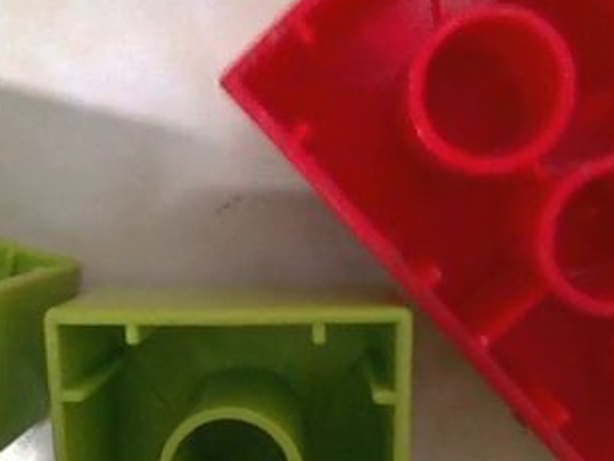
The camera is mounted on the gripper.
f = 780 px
> Say the depth of the surface at 26,297. [mm] Roughly is fine. Number only.
72
> Guess how far the surface at 408,84 is from the lens. [mm] Roughly is fine. Number only.
67
> Depth reading at the surface at 426,165? [mm] Roughly is fine. Number only.
77
> How far is the surface at 197,267 from where the picture was taken? [mm] Roughly is fine. Number only.
88
> What is the distance between the surface at 26,297 and the surface at 458,332, measured point to point? [mm] Roughly is fine. Number only.
40
> Camera distance of the surface at 458,332? [mm] Roughly is fine. Number only.
69
